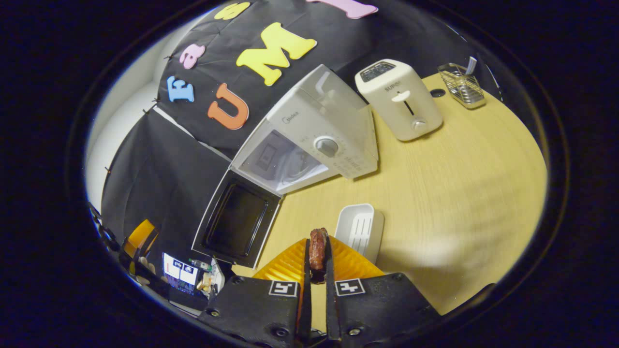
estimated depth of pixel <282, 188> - 0.534 m
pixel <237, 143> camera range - 0.905 m
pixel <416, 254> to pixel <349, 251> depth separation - 0.050 m
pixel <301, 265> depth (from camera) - 0.087 m
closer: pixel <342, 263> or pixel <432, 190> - pixel <342, 263>
